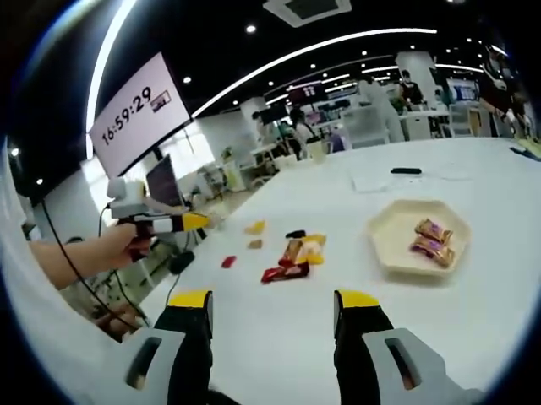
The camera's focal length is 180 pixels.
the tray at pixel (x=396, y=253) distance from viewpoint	253 millimetres
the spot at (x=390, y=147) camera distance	789 millimetres
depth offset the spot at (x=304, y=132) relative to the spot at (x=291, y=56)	-727 millimetres
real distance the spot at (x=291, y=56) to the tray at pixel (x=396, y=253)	4131 millimetres
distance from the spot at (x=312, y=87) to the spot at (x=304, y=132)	1078 millimetres
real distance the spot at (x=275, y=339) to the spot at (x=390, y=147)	1011 millimetres
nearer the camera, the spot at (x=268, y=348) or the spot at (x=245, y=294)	the spot at (x=268, y=348)
